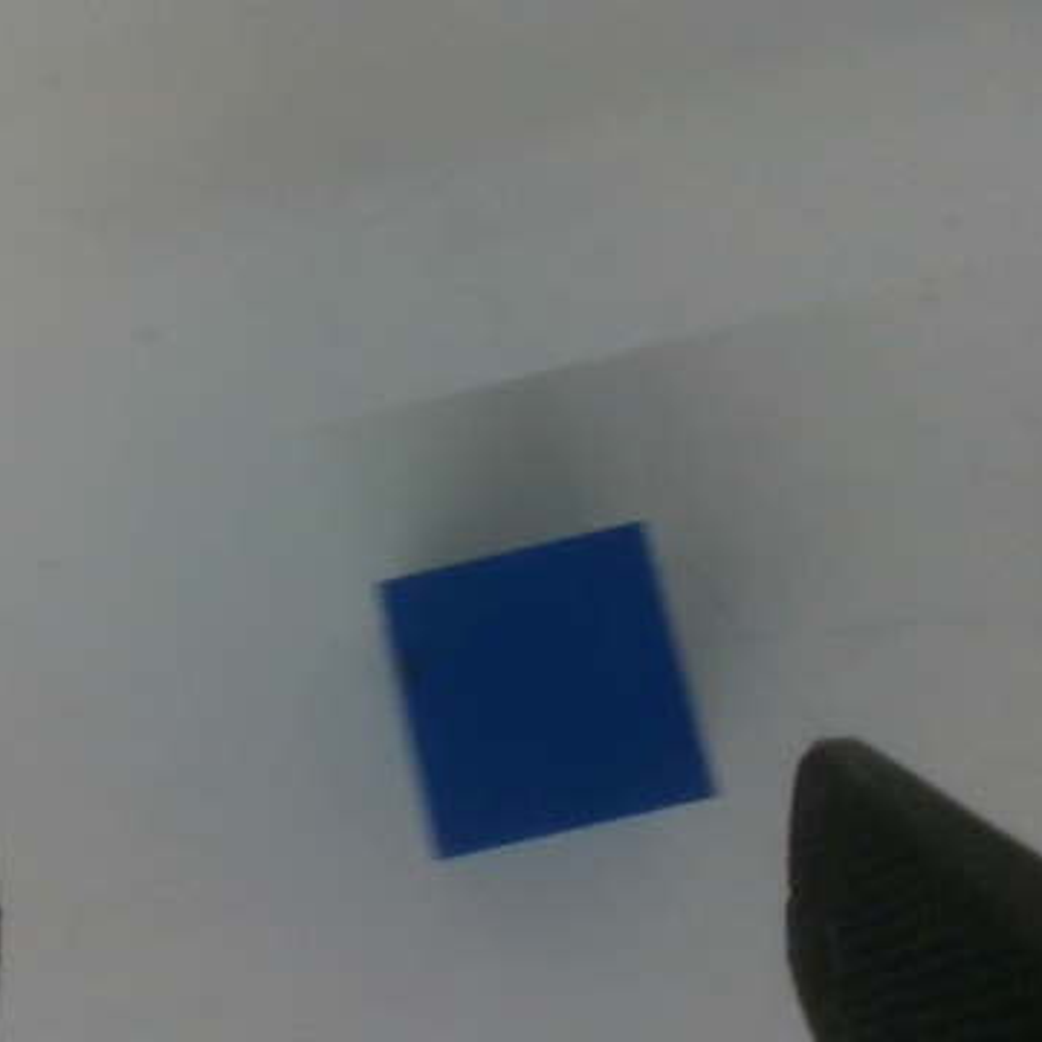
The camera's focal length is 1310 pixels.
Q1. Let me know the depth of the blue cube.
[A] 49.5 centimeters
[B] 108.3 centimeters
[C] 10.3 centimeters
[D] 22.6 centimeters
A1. [D] 22.6 centimeters

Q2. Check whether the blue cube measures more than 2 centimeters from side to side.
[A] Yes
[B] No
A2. [A] Yes

